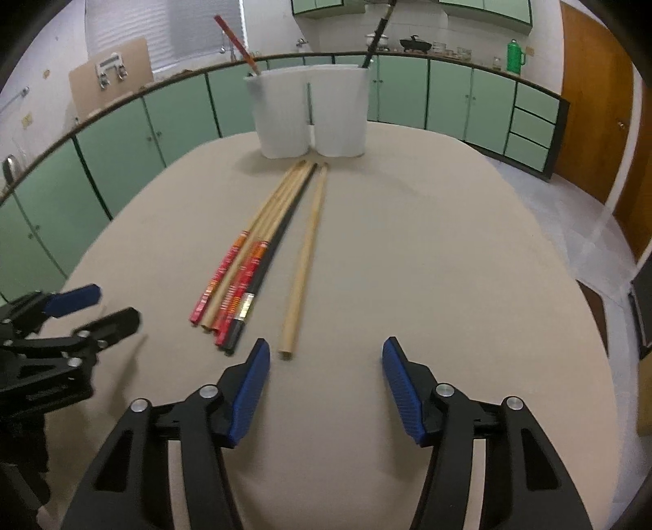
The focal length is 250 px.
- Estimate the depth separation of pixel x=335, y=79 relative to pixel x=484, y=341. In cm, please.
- 8.8 centimetres
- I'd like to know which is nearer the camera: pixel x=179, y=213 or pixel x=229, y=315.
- Pixel x=229, y=315
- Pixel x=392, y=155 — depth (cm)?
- 29.1 centimetres
